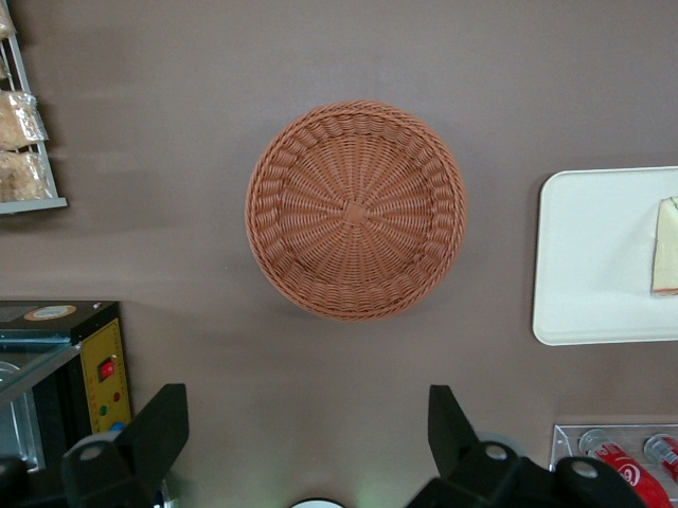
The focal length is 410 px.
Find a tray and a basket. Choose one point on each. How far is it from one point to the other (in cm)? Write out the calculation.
Tray: at (593, 255), depth ≈ 61.2 cm
Basket: at (357, 210), depth ≈ 58.7 cm
Difference across the image ≈ 36.1 cm
Depth difference = 61.2 - 58.7 = 2.5 cm
Straight-line distance = √(difference across the image² + depth difference²) = √(36.1² + 2.5²) = 36.2 cm
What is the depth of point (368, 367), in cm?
65.8
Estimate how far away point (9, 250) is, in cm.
61.9
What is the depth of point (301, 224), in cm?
59.3
